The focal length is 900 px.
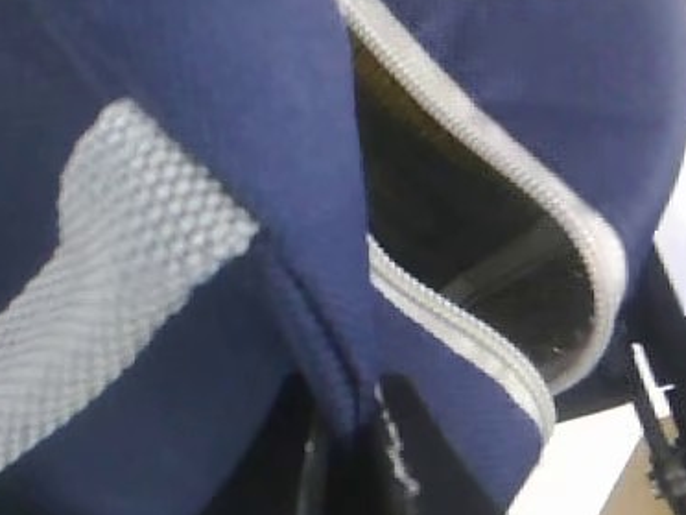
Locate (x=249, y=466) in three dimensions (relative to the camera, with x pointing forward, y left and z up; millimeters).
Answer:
(94, 9, -21)

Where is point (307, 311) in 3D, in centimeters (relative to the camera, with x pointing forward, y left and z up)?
(9.5, 0.4, -0.6)

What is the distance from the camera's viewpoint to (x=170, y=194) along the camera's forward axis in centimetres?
9.0

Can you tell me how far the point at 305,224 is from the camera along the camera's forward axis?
0.307 feet

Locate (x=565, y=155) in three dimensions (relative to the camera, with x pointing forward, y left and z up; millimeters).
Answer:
(159, -39, 18)

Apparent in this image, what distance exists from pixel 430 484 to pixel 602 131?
0.298 feet

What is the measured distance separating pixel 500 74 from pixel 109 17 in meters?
0.089

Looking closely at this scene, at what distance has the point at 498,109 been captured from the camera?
0.531 ft

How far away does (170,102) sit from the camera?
3.54 inches

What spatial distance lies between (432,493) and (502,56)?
0.096 metres

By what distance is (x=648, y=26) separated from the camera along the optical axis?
0.526 ft

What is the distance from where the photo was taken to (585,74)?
0.527 ft

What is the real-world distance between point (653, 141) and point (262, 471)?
0.101 meters

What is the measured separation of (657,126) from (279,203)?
0.309 feet

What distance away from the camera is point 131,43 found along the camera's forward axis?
0.089 m

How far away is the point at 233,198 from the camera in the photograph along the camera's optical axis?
90 millimetres

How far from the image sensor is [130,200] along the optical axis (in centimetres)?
9.1
